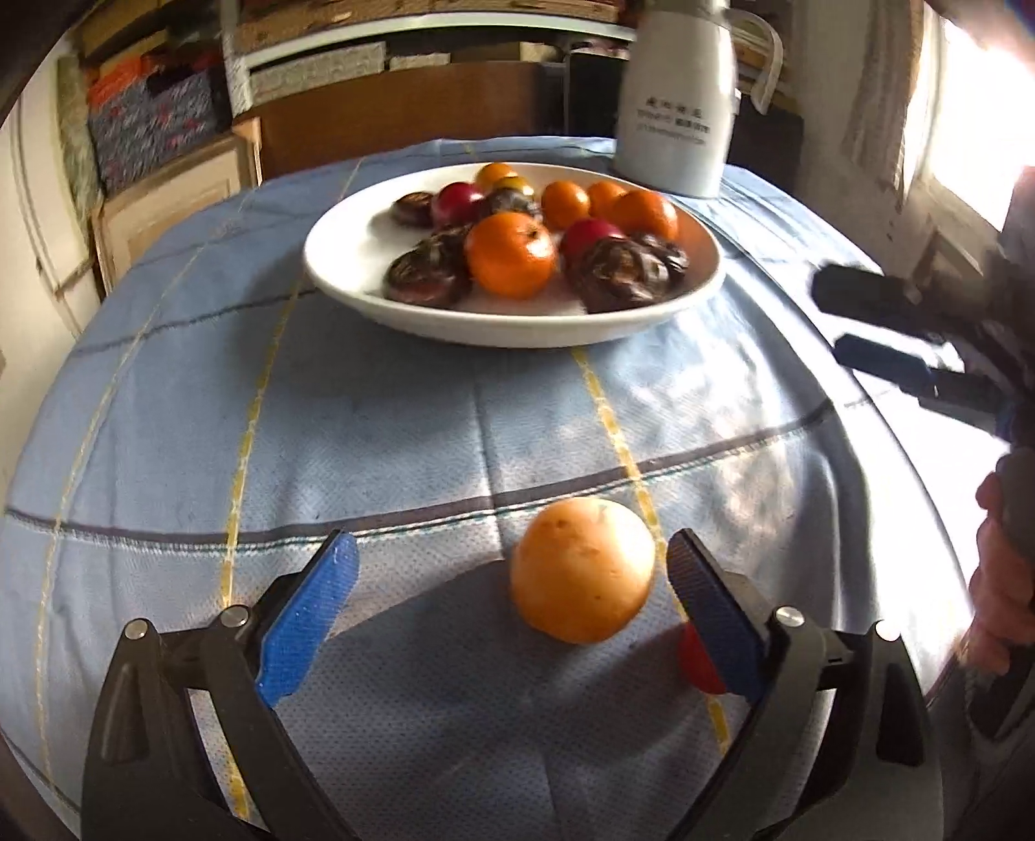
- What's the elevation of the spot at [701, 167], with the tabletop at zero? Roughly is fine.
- ~38 mm
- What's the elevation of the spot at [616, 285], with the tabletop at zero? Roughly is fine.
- ~38 mm
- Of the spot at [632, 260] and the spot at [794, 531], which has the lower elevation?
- The spot at [794, 531]
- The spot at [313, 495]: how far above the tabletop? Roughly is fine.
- ~0 mm
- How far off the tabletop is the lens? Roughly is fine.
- ~127 mm
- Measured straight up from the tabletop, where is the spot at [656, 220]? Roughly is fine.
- ~39 mm
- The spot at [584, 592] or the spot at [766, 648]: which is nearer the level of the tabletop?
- The spot at [584, 592]
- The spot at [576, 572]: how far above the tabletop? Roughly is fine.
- ~29 mm
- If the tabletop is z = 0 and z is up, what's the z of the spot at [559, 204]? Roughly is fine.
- ~28 mm
